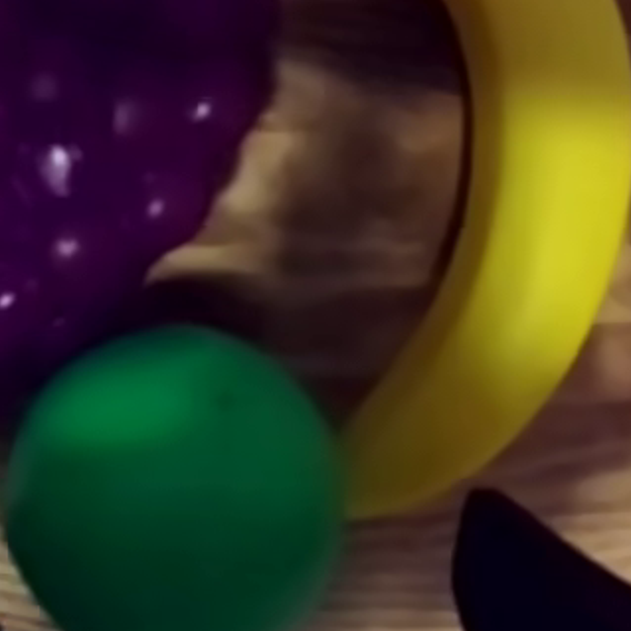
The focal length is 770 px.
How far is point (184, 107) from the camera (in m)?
0.11
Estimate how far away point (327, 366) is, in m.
0.17
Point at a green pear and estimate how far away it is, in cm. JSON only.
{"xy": [169, 499], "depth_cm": 11.2}
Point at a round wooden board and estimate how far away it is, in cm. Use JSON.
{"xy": [594, 457], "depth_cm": 16.7}
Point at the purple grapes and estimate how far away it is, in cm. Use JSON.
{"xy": [60, 159], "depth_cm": 11.4}
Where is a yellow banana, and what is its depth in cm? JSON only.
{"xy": [535, 230], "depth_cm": 12.3}
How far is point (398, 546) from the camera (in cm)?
17.3
